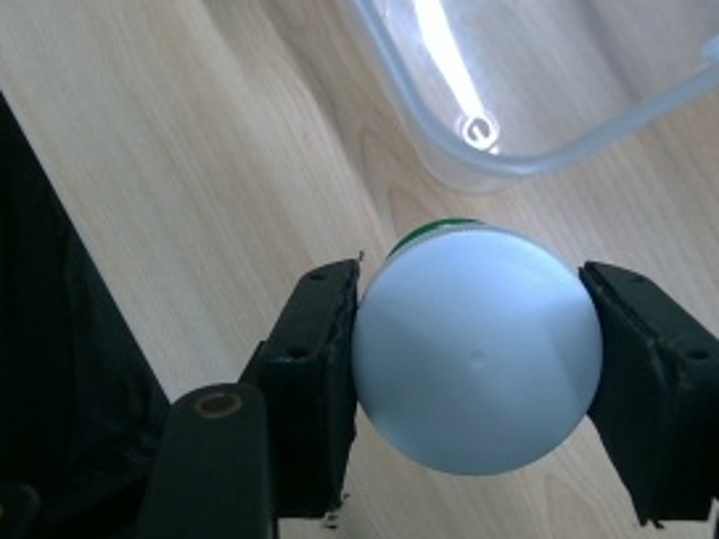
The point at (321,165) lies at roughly 26.1 centimeters from the camera.
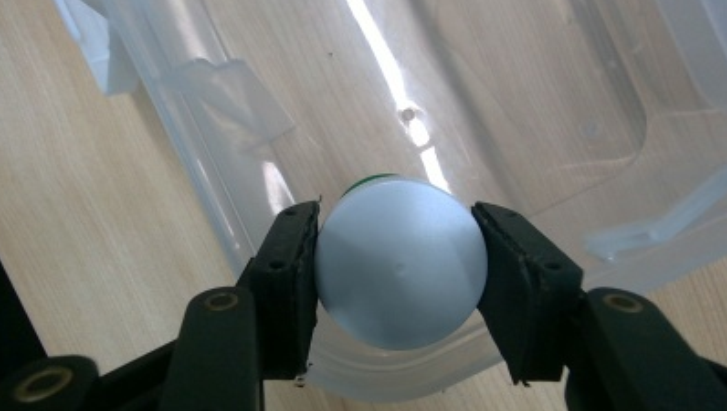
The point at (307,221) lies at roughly 9.3 centimeters from the camera.
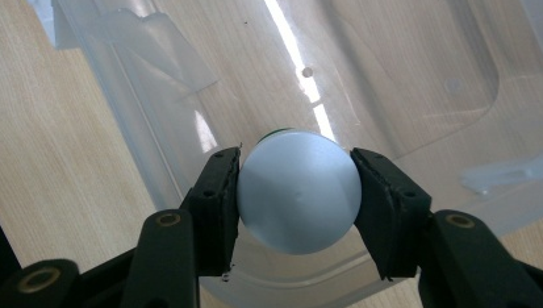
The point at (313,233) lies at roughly 8.7 centimeters from the camera.
